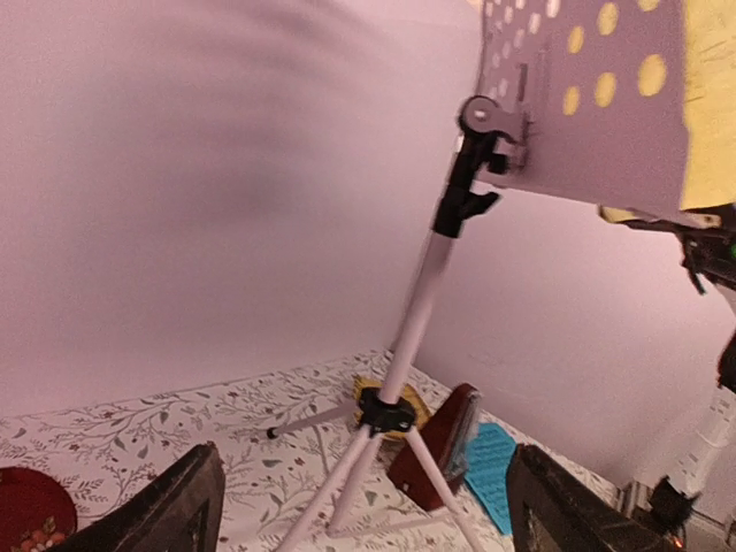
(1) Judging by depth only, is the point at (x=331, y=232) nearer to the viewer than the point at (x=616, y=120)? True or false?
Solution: False.
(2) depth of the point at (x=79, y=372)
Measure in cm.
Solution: Approx. 47 cm.
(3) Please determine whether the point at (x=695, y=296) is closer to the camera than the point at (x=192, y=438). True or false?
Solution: False.
